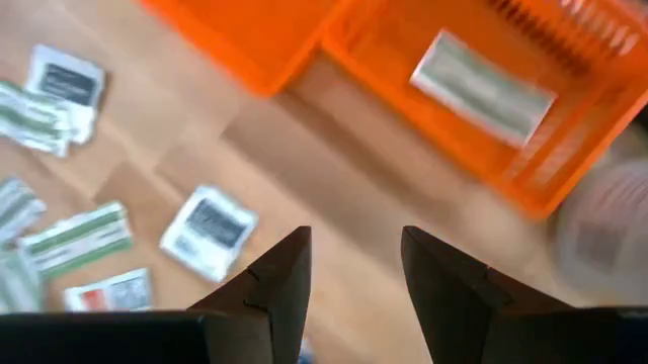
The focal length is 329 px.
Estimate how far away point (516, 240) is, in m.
0.231
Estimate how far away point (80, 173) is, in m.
0.230
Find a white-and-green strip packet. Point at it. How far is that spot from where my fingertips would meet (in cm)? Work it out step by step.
Where the fingertips would meet: at (363, 238), depth ≈ 10.9 cm
White-and-green strip packet: at (483, 87), depth ≈ 21.2 cm
Ahead = object depth − fingertip depth = 21.2 − 10.9 = 10.3 cm
Right of the fingertips ≈ 8.8 cm
Down from the fingertips ≈ -8.0 cm
Distance = √(ahead² + right² + down²) = √(10.3² + 8.8² + (-8.0)²) = 15.7 cm
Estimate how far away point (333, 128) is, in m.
0.226
